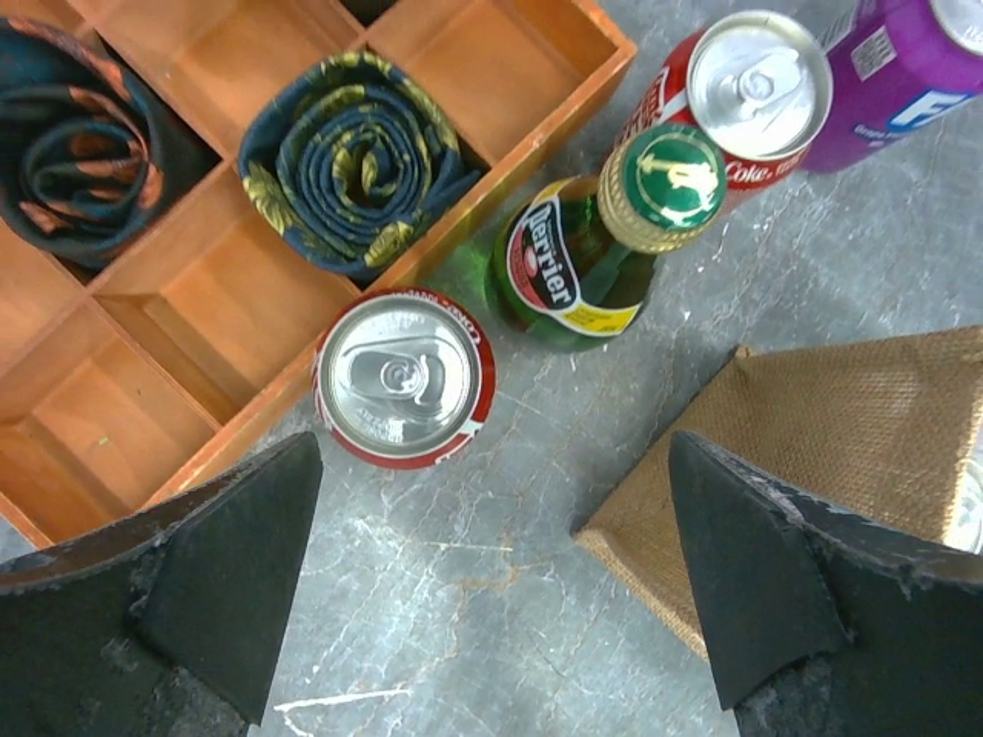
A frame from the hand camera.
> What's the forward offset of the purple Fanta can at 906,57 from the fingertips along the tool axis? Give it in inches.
Approximately 6 inches
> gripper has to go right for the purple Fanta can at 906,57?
Yes
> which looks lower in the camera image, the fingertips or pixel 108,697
Pixel 108,697
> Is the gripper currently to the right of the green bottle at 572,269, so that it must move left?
No
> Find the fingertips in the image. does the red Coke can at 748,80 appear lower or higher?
Higher
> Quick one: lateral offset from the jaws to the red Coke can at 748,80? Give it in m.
Right by 0.09 metres
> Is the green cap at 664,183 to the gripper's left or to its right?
Right
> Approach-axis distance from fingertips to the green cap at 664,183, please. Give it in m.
Approximately 0.04 metres
